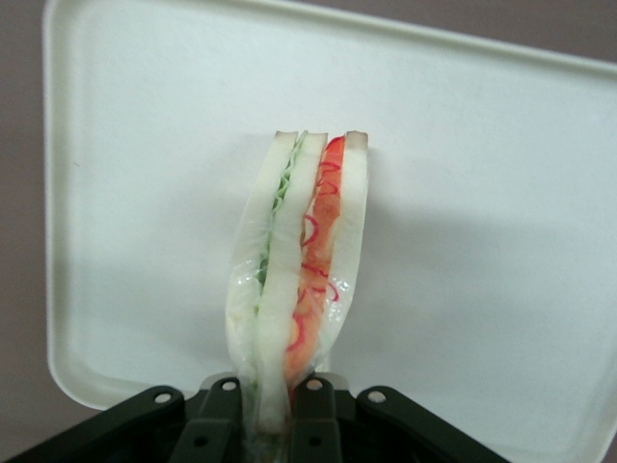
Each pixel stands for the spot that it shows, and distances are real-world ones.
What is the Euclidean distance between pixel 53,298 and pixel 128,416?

Close to 7.4 in.

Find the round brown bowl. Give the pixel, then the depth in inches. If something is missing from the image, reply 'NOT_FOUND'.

NOT_FOUND

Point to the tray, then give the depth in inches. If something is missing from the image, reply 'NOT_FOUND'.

482,212, 8.6 in

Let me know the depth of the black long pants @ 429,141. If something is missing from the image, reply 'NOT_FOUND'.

NOT_FOUND

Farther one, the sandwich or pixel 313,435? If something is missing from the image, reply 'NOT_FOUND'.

The sandwich.

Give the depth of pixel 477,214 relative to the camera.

Roughly 8.6 in from the viewpoint.

